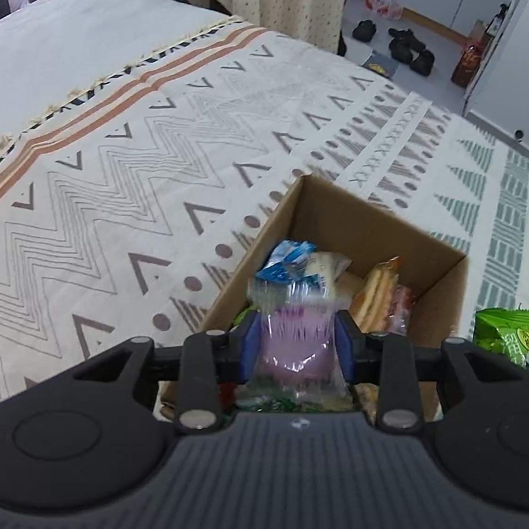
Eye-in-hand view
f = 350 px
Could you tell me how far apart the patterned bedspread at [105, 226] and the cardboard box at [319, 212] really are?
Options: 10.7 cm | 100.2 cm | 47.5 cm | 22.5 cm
22.5 cm
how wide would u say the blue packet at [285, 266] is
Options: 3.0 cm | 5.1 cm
3.0 cm
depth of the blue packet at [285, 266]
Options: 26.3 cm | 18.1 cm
26.3 cm
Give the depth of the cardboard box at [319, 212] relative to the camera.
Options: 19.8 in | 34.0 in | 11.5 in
11.5 in
